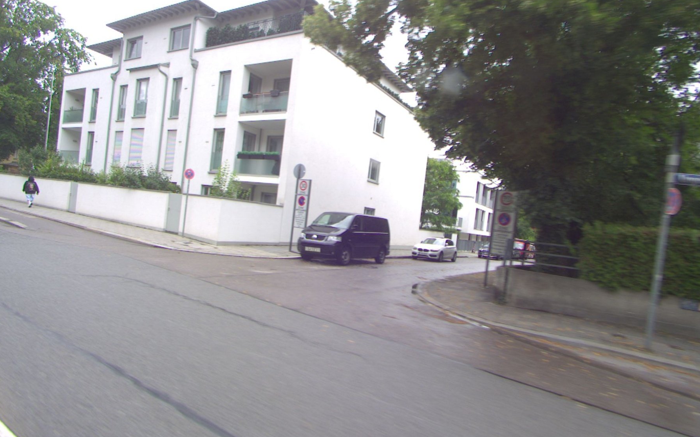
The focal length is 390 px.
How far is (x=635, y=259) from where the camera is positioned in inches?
309

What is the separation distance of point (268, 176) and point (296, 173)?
274 cm

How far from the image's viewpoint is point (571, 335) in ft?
22.1

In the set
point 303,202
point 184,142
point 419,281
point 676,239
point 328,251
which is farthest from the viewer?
point 184,142

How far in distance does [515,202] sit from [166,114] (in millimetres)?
20445

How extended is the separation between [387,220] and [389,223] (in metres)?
0.39

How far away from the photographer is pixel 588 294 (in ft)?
27.2

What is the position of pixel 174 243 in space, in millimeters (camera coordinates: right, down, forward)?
(-6218, 878, 13732)

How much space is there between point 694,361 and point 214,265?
997 centimetres

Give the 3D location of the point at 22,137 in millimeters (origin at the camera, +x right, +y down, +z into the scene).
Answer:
(-28392, -6806, 33817)

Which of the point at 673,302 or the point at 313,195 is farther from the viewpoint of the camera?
the point at 313,195

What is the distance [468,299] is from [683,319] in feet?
13.6

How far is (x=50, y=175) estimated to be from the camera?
22.6 m

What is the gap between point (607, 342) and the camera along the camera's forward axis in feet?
21.3

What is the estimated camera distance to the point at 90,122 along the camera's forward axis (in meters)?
27.1

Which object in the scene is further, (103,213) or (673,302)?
(103,213)

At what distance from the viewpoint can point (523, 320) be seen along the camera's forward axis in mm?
7743

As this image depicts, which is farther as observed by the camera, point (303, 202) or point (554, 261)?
point (303, 202)

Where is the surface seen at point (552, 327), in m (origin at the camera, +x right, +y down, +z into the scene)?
(3.83, 1.99, 7.25)

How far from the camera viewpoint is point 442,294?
1014cm

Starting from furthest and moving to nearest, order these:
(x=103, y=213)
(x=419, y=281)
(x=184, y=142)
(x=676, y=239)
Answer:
(x=184, y=142)
(x=103, y=213)
(x=419, y=281)
(x=676, y=239)

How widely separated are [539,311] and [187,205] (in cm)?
1303

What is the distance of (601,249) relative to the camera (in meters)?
8.09
